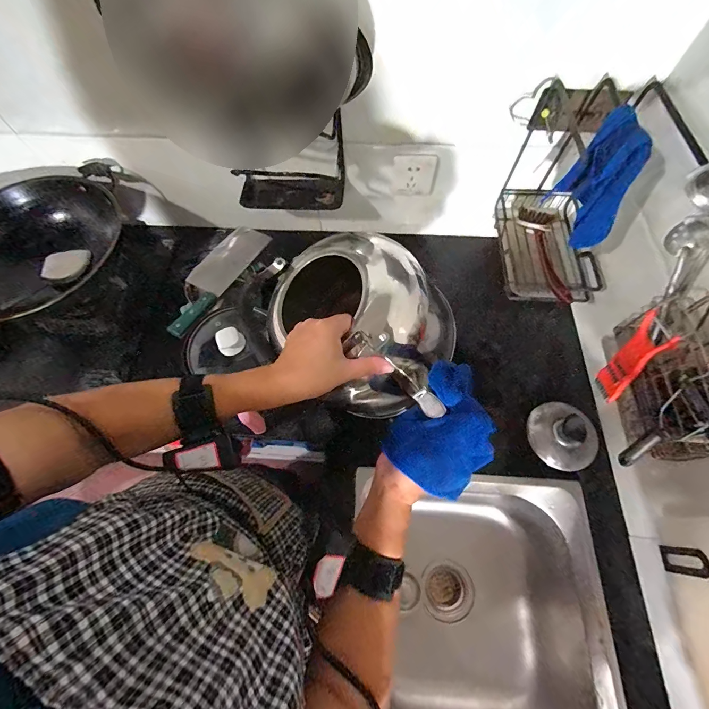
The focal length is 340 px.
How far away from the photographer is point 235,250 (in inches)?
29.36

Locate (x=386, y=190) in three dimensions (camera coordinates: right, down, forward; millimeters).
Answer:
(69, -357, 744)

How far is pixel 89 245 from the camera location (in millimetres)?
759

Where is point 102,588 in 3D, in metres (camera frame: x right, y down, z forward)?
(-0.156, 0.145, 0.212)

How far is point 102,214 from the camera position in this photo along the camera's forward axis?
0.759 metres

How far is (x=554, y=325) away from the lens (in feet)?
2.449

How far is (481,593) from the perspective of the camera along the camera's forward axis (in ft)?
2.259

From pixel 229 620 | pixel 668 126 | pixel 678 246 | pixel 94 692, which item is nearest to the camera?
pixel 94 692

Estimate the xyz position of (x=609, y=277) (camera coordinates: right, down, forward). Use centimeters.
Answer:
(49.1, -14.8, 65.5)

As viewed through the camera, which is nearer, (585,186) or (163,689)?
(163,689)

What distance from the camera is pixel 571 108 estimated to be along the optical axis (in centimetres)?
57.8

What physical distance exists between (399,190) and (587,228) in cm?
37.0

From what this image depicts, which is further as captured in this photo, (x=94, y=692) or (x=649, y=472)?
(x=649, y=472)

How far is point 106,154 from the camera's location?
0.700 metres

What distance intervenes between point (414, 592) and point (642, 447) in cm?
48.8

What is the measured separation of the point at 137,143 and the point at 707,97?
0.948 m

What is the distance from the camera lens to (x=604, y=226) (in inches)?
20.92

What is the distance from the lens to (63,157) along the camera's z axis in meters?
0.716

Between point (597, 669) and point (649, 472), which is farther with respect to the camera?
point (649, 472)

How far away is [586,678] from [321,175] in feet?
3.092

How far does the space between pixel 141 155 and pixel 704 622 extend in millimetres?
1159

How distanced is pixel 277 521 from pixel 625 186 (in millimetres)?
666

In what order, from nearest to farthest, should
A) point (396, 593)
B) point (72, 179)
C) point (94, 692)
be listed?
point (94, 692) → point (396, 593) → point (72, 179)
